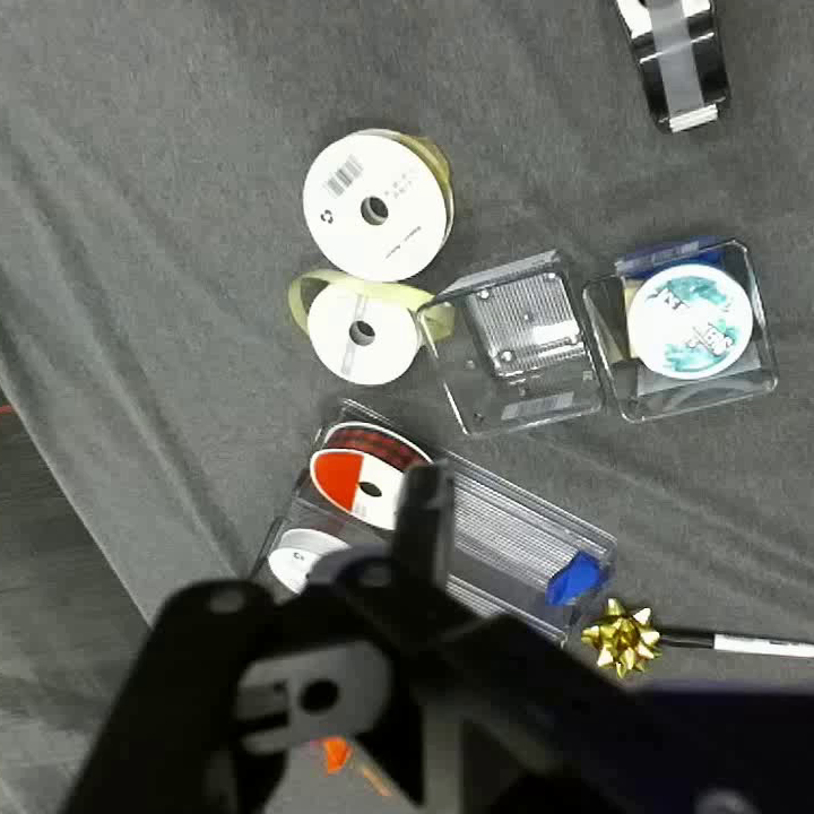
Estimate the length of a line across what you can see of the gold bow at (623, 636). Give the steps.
Actual span ≈ 5.6 cm
Endpoints: (601, 618), (651, 659)
Span in pixels = √((651 − 601)² + (659 − 618)²) = 65 px
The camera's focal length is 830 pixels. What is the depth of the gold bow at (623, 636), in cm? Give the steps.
Depth = focal length × actual span / span in pixels = 830 × 5.6 / 65 = 71.5 cm
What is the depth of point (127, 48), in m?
0.568
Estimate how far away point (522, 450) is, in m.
0.659
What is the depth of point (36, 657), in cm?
205.9
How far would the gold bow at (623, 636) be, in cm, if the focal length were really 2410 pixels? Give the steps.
Depth = focal length × actual span / span in pixels = 2410 × 5.6 / 65 = 207.6 cm
